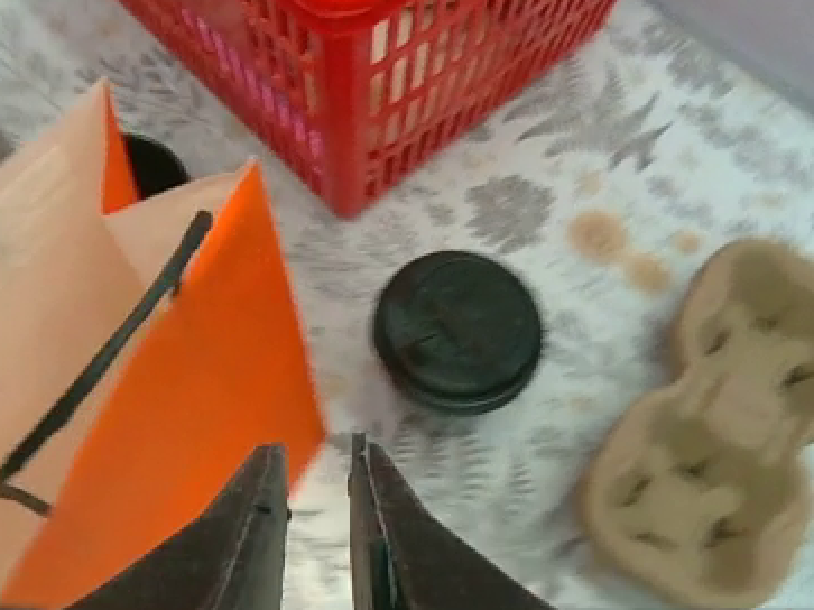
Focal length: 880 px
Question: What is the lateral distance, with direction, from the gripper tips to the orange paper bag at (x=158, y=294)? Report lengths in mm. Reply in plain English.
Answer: For the orange paper bag: 47 mm left.

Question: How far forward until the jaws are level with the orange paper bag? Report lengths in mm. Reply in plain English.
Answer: Roughly 93 mm.

